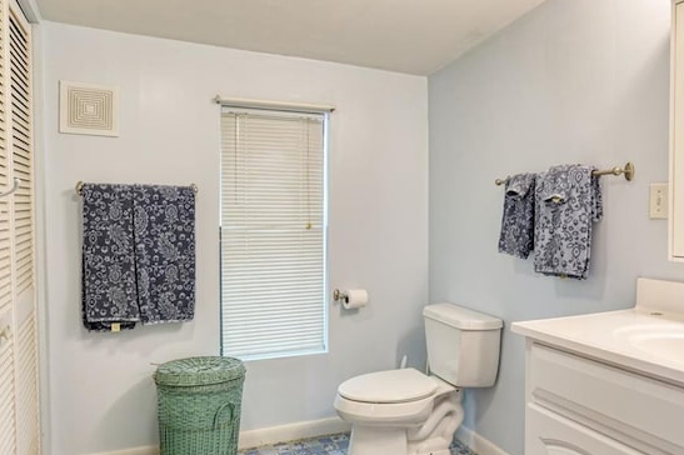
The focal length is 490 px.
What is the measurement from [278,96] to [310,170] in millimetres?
433

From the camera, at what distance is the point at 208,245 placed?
8.44 ft

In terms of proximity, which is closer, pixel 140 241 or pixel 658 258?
pixel 658 258

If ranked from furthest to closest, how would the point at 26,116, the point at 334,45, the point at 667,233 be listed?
the point at 334,45
the point at 26,116
the point at 667,233

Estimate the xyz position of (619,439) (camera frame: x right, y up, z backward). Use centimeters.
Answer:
(66, -51, -114)

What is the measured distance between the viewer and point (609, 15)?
5.79 ft

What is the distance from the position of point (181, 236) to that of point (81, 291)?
20.3 inches

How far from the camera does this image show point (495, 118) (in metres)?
2.38

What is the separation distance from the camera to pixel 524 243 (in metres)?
2.06

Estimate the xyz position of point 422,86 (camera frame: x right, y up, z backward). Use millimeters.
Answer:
(487, 853, -2982)

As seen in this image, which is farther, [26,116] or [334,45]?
[334,45]

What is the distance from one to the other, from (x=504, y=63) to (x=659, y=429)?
70.0 inches

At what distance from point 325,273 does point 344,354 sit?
0.48 metres

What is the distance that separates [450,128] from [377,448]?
1725mm

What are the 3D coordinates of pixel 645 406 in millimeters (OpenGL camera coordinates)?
(679, -401, -1061)

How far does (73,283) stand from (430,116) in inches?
83.1

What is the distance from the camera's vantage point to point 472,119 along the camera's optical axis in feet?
8.41

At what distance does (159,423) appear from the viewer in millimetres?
2255

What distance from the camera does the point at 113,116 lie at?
94.7 inches

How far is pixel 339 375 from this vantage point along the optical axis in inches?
111

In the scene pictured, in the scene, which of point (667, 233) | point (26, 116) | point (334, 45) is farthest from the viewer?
point (334, 45)

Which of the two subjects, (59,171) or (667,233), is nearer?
(667,233)

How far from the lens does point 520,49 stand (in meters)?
2.22
